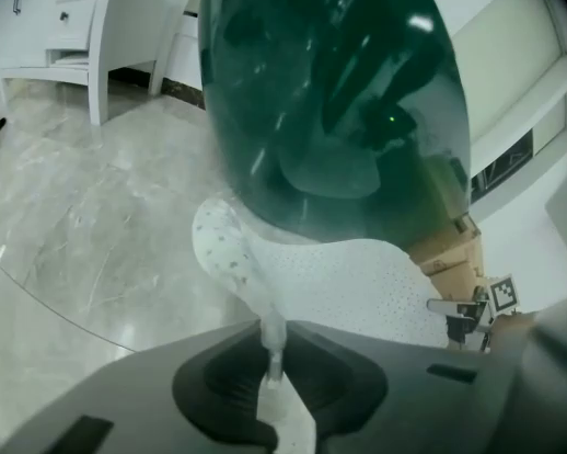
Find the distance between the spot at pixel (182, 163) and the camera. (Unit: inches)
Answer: 19.6 in
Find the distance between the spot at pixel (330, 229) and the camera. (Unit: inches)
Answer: 21.1 in
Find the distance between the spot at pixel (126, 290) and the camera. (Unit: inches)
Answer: 9.4 in
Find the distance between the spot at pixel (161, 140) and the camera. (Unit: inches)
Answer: 19.7 in
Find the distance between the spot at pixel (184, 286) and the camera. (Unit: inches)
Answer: 12.2 in
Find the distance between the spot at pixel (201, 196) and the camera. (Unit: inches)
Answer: 18.7 in
